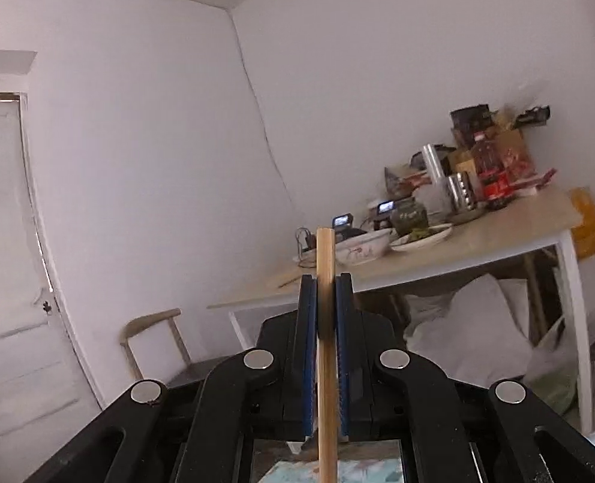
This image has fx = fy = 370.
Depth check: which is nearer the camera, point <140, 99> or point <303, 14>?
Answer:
Point <140, 99>.
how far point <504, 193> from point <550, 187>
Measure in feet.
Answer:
0.6 ft.
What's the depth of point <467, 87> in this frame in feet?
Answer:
5.6 ft.
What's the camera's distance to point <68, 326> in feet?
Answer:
4.6 ft.
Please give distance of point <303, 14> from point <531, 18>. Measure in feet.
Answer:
5.0 ft.
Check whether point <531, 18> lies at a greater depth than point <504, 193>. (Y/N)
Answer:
Y.
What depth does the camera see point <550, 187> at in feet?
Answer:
3.5 ft.
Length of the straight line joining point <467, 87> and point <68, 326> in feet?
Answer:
7.6 ft.
